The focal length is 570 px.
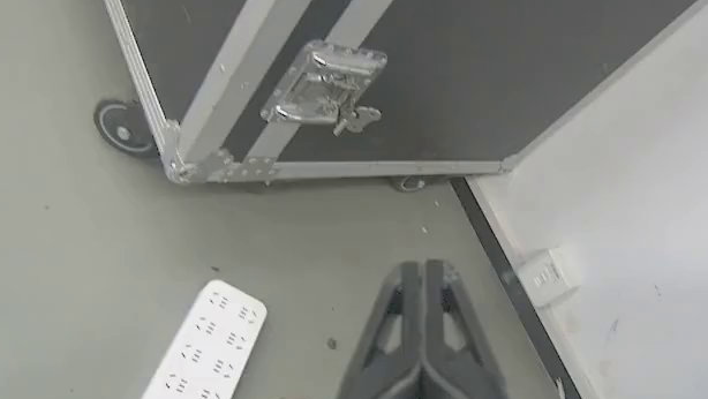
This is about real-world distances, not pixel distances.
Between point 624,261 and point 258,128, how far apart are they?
0.75m

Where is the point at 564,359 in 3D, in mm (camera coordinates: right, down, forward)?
(455, 347, 1152)

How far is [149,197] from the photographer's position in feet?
3.02

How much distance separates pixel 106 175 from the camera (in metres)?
0.90

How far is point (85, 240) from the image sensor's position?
813 millimetres

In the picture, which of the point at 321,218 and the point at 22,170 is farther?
the point at 321,218

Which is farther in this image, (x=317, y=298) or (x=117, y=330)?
(x=317, y=298)

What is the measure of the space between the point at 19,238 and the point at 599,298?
39.76 inches

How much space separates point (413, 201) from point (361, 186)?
134 mm

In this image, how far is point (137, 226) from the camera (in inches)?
34.41

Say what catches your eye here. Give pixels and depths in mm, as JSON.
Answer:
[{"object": "dark flight case", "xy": [445, 15], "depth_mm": 794}, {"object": "white power strip", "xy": [198, 373], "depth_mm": 747}]

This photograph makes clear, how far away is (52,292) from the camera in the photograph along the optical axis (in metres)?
0.74

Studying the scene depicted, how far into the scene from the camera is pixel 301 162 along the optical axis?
95.4 centimetres

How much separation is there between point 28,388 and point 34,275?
14.9 cm

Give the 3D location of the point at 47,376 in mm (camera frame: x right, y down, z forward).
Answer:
(-349, 204, 676)

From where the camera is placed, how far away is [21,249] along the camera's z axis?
76.0 centimetres

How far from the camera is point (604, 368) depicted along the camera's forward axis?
1098mm

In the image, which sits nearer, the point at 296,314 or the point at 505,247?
the point at 296,314
